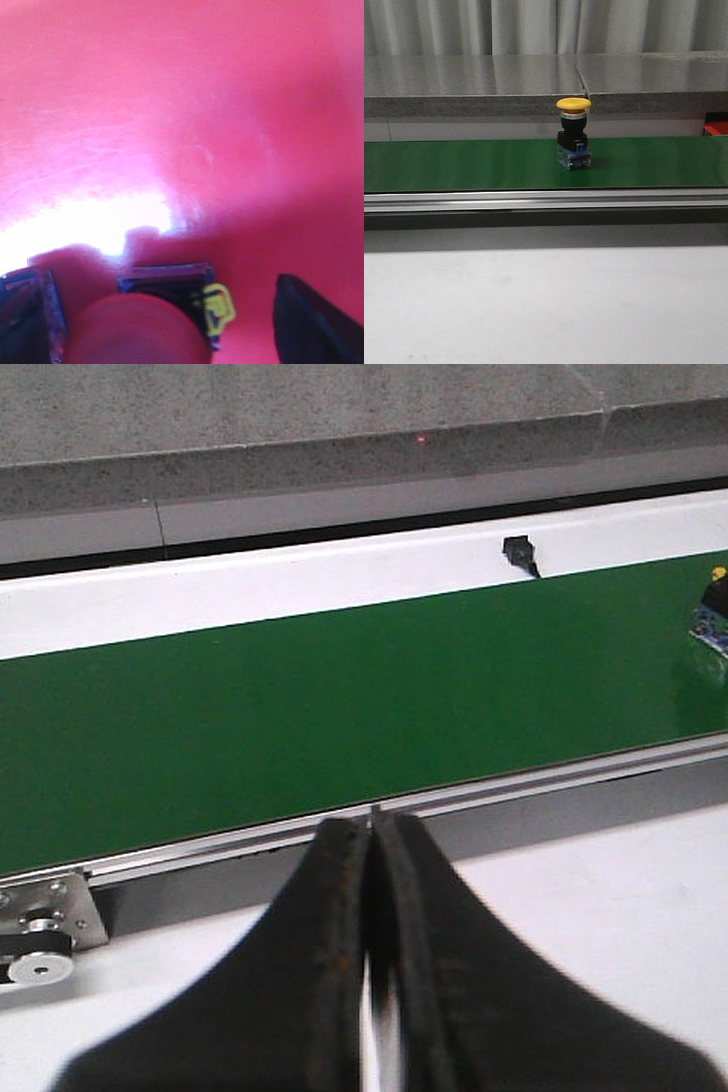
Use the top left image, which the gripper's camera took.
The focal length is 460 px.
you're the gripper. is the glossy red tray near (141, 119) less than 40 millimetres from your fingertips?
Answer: No
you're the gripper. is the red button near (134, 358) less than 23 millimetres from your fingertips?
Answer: Yes
